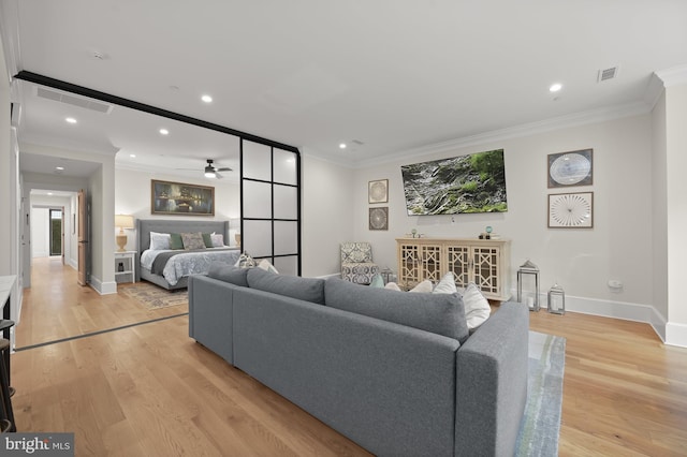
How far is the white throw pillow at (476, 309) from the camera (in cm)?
157.6
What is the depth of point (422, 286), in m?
1.728
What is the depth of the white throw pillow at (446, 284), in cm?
175.9
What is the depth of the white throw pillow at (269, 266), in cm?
314.1
